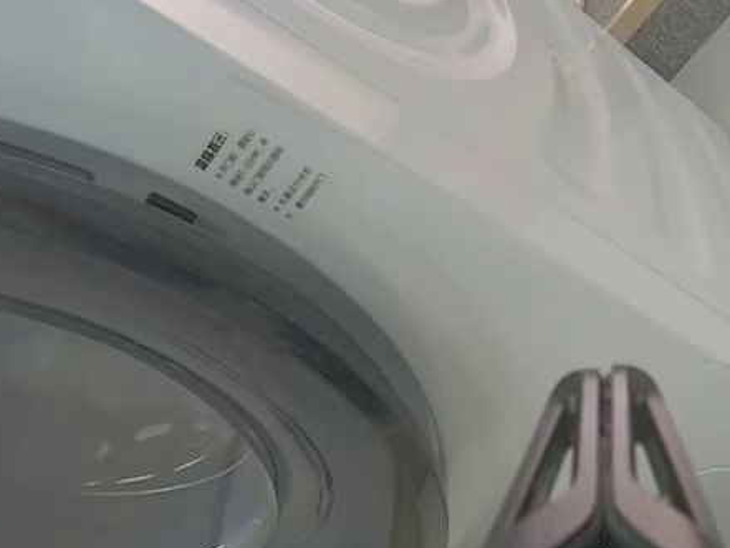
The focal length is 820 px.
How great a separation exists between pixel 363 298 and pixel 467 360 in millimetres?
69

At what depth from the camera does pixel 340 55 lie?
40.1 cm

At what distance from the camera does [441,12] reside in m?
0.508

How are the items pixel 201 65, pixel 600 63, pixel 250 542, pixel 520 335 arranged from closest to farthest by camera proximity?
pixel 201 65 < pixel 520 335 < pixel 250 542 < pixel 600 63

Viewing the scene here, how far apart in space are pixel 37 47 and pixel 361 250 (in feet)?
0.503

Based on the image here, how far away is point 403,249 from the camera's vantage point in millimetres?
410

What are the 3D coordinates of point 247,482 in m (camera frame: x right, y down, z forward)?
(-0.073, 0.135, 0.569)

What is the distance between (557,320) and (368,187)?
0.413 ft

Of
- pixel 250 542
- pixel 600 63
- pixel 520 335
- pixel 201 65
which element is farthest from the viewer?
pixel 600 63

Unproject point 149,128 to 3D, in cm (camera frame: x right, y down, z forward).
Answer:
(-8.7, -6.2, 38.3)

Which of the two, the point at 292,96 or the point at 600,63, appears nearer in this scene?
the point at 292,96

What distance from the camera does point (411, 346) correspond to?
45.0 cm

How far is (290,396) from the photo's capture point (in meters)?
0.426

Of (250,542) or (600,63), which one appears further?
(600,63)

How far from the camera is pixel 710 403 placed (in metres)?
0.464

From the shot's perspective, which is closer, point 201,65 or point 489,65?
point 201,65

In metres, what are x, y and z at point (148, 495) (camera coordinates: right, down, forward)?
(-0.142, 0.152, 0.616)

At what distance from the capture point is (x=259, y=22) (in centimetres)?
37.9

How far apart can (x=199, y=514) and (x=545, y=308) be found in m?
0.314

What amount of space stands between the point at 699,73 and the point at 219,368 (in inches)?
30.96

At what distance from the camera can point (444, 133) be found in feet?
1.349

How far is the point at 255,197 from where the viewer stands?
39.8cm

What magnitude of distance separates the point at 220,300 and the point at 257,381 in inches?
2.22
